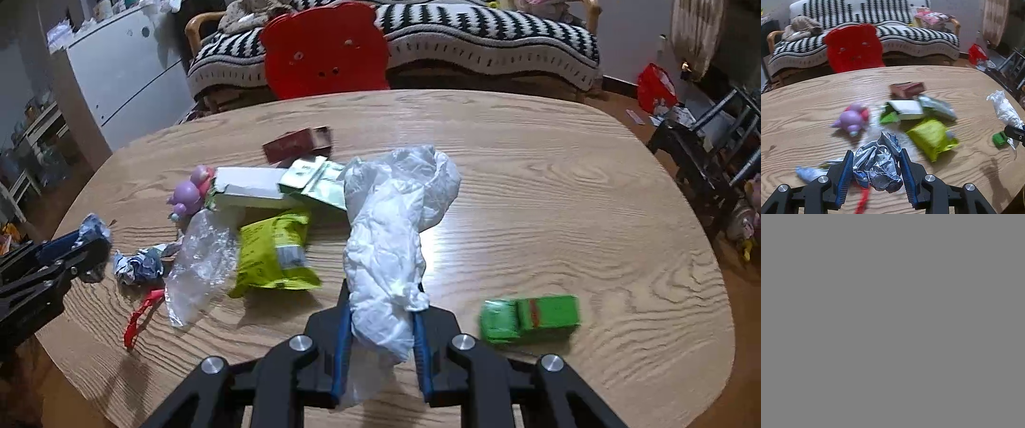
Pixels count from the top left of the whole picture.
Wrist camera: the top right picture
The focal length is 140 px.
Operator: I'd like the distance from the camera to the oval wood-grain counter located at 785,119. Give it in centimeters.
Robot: 27.0
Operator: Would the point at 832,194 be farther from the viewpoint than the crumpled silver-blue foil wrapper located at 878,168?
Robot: no
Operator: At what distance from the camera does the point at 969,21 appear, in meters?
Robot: 1.636
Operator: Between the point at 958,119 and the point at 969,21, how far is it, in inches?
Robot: 87.9
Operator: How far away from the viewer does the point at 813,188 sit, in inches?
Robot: 2.2
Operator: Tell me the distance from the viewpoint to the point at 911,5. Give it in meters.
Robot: 1.228
